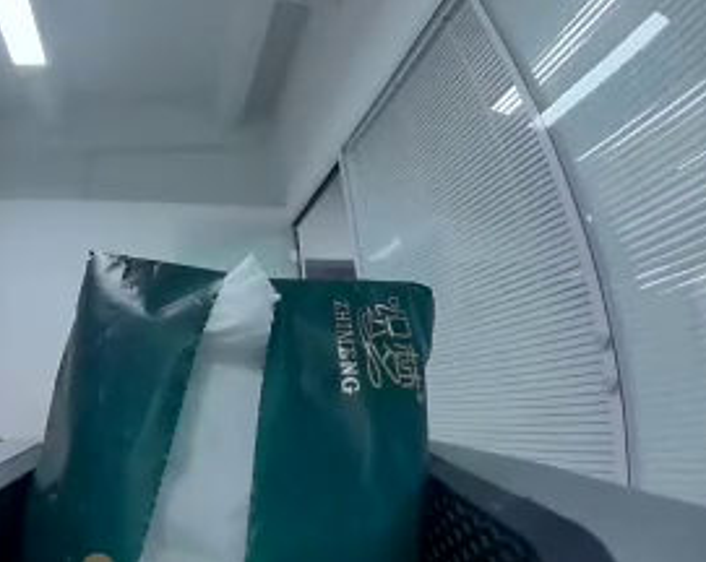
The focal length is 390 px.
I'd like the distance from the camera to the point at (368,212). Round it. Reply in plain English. The point at (368,212) has a depth from the camera of 191 cm.
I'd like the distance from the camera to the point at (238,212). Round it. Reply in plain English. The point at (238,212) has a depth from the camera of 267 cm.
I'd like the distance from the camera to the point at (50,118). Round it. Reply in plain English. The point at (50,118) has a depth from the camera of 218 cm.
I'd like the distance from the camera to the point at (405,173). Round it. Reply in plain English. The point at (405,173) has a depth from the camera of 163 cm.
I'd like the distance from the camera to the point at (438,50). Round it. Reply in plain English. The point at (438,50) has a depth from the camera of 138 cm.
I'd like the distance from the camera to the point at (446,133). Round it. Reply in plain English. The point at (446,133) has a depth from the camera of 140 cm.
